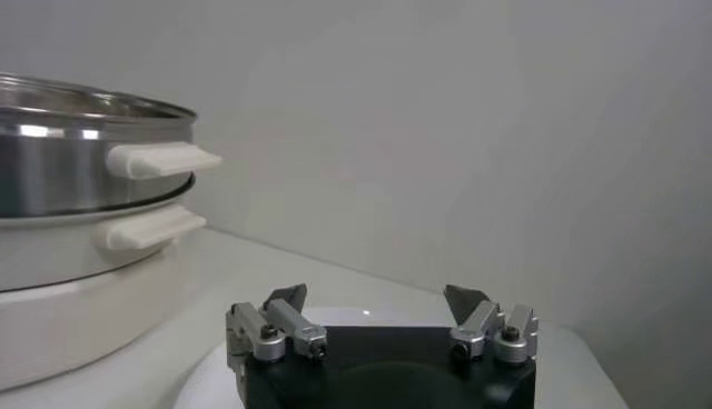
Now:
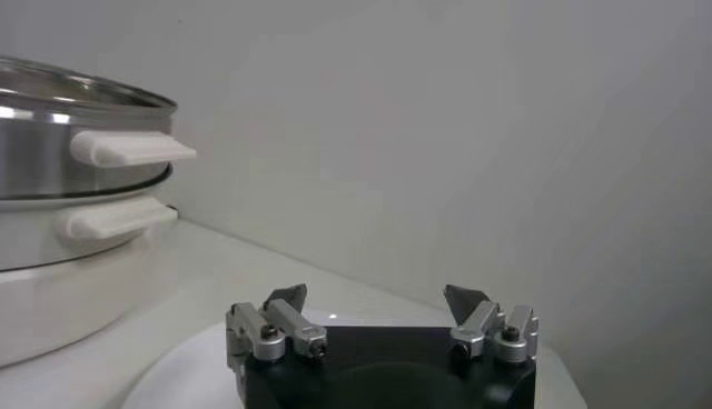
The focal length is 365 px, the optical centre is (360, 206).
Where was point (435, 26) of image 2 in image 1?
[442, 20]
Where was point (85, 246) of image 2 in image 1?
[121, 257]
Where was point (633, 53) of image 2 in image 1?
[643, 35]
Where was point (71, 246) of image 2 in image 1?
[110, 257]
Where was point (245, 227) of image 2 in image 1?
[263, 230]
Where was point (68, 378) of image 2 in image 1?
[114, 384]
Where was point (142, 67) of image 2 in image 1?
[154, 78]
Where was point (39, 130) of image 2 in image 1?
[74, 147]
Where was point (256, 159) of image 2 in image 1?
[271, 163]
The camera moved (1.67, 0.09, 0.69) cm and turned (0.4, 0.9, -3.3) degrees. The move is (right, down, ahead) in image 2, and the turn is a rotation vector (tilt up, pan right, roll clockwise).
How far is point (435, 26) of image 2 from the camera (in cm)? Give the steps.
In image 1: (442, 20)
Lens distortion: small
With the camera's turn undone = (442, 20) rotated by (-0.4, -0.9, 3.3) degrees = (446, 29)
Disparity in x = 446 - 435 = 11 px
Pixels from centre = 446 - 360 = 86 px
Depth = (focal length × move right - pixels from centre × move ahead) / disparity = (365 × 1.67 - 86 × 0.69) / 11 = (609.55 - 59.34) / 11 = 550.21 / 11 = 50.0 cm
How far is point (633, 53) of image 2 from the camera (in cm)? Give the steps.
In image 1: (643, 35)
Lens distortion: small
With the camera's turn undone = (643, 35) rotated by (-0.4, -0.9, 3.3) degrees = (642, 56)
Disparity in x = 642 - 633 = 9 px, too small to triangulate
Estimated depth ≈ 44.9 cm
